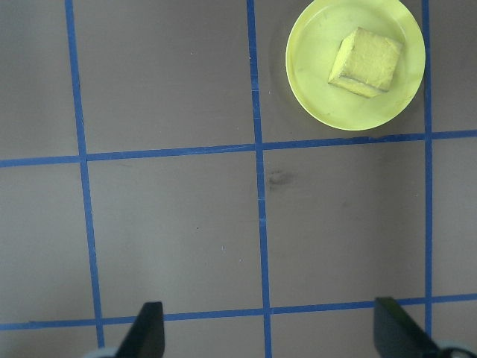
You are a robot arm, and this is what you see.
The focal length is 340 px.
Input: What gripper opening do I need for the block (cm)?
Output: 7.6
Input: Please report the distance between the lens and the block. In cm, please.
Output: 40.7
